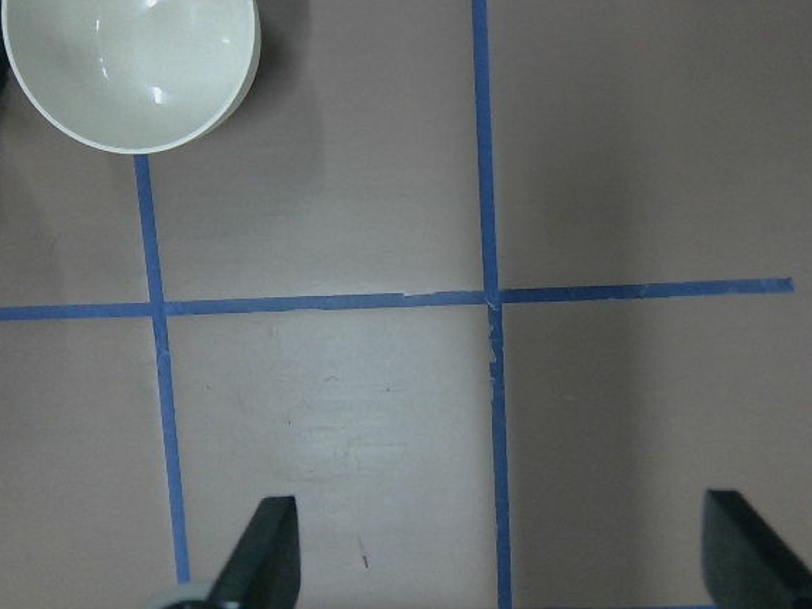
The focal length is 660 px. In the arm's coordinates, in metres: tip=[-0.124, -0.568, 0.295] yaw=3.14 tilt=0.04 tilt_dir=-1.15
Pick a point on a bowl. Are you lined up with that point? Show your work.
Bowl: at (132, 26)
Spot straight below the gripper: (472, 316)
Error right in the image ≈ -0.228 m
Error up in the image ≈ 0.206 m
Image right, in the arm's axes = (cos(yaw), sin(yaw)) = (cos(3.14), sin(3.14)) = (-1.000, 0.002)
Image up, in the arm's axes = (-sin(yaw), cos(yaw)) = (-0.002, -1.000)
Move = error right × image right + error up × image up = -0.228 × (-1.000, 0.002) + 0.206 × (-0.002, -1.000) = (0.228, -0.206) m
Goal = tip + move = (-0.124, -0.568) + (0.228, -0.206) = (0.104, -0.774) m
Distance to move = √(0.228² + (-0.206)²) = 0.307 m
Lined up (within 0.02 m)? 0.307 ≥ 0.02, so no
